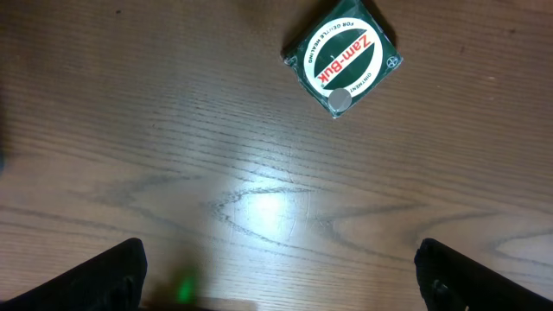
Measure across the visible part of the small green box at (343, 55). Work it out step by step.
Actual size ≈ 6.4 cm
Edge pixels: (306, 89), (378, 25)
Apparent size = √((378 − 306)² + (89 − 25)²) = 96 px
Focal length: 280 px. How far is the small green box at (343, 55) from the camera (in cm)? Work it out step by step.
Distance from the camera = focal length × actual size ÷ apparent size = 280 × 6.4 ÷ 96 = 18.7 cm
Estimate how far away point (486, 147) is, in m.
0.26
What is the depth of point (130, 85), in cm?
22.3
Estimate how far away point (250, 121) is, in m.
0.24
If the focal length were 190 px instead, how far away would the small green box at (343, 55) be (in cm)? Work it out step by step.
Distance from the camera = focal length × actual size ÷ apparent size = 190 × 6.4 ÷ 96 = 12.7 cm
